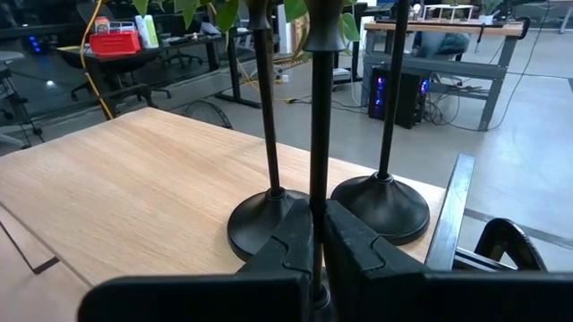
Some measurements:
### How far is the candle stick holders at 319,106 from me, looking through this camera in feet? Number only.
0.3

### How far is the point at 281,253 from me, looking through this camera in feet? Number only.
0.2

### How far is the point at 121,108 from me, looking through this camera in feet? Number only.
10.0

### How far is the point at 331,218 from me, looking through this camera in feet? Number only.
0.3

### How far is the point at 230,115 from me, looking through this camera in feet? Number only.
9.9

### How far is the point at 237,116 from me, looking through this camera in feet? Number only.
9.8

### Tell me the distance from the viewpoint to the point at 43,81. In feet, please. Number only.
10.6

